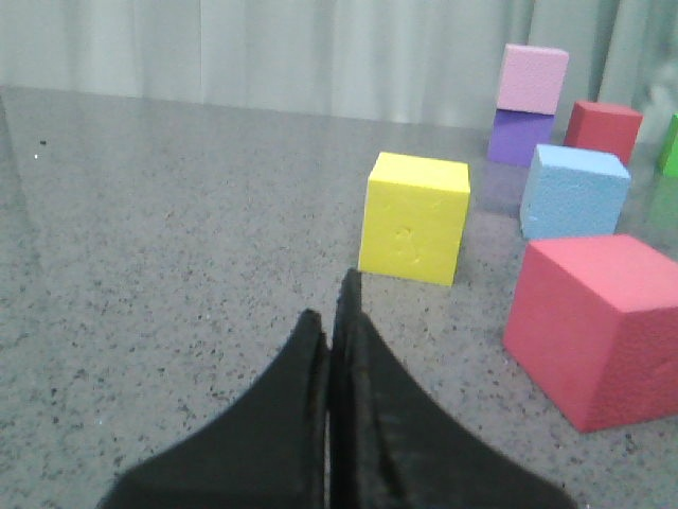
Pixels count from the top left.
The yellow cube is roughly 0.060m across.
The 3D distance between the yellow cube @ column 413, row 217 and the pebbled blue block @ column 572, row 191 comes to 0.143m.
